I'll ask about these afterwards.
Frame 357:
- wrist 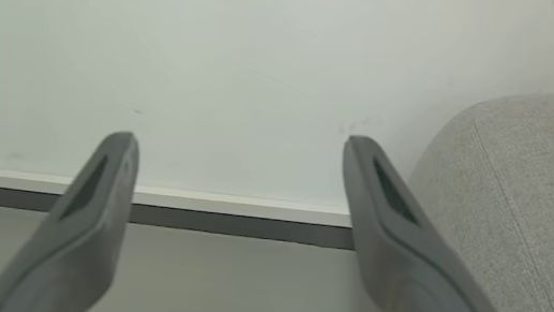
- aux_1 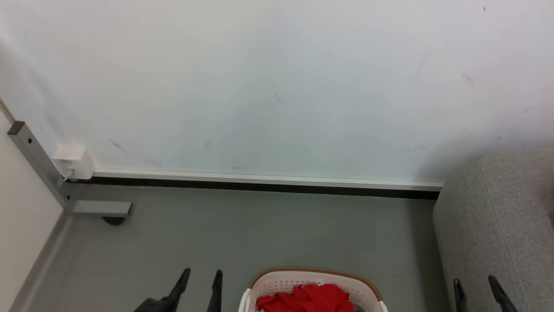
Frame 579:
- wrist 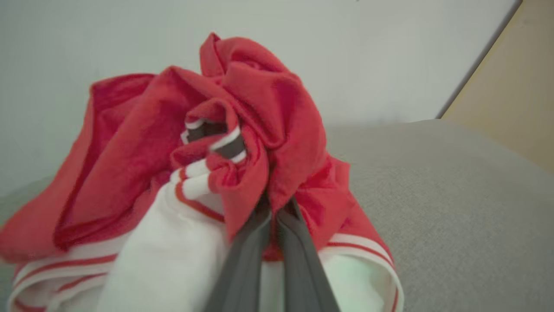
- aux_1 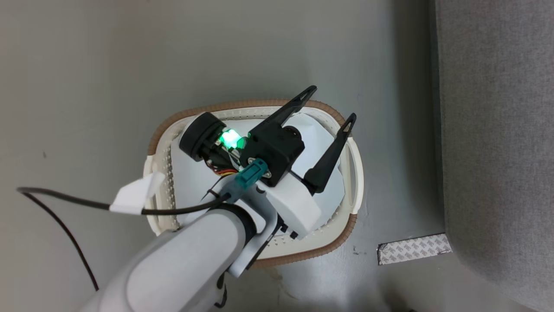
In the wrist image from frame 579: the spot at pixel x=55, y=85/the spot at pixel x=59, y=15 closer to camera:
The spot at pixel x=59, y=15.
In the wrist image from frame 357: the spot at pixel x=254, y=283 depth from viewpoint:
72.6 centimetres.
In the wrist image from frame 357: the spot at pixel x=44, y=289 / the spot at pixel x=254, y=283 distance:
67.0 centimetres.
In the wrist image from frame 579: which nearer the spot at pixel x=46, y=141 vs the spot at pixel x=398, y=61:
The spot at pixel x=46, y=141.
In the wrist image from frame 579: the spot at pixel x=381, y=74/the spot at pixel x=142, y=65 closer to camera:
The spot at pixel x=142, y=65.
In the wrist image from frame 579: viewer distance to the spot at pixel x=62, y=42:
20.5 centimetres.
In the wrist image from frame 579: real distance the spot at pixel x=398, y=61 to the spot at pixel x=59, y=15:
57.0 centimetres.
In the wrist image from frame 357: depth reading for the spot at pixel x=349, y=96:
64.9 centimetres.
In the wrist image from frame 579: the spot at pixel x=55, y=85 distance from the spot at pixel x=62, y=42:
4.9 centimetres.
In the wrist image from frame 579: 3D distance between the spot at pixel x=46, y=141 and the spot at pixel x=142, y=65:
15.5 centimetres.
